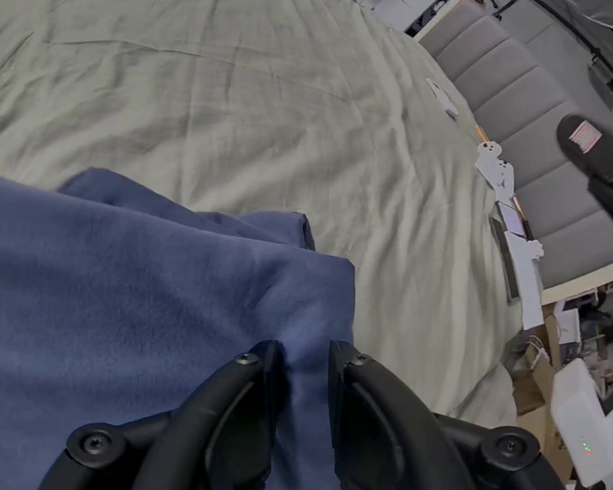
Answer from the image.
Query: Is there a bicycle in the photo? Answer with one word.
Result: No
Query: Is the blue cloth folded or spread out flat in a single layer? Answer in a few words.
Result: It is folded.
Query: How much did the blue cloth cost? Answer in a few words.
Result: Can't tell from the photo.
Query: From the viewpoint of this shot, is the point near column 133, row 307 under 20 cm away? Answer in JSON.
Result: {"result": true}
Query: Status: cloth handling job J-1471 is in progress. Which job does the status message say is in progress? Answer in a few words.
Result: J-1471
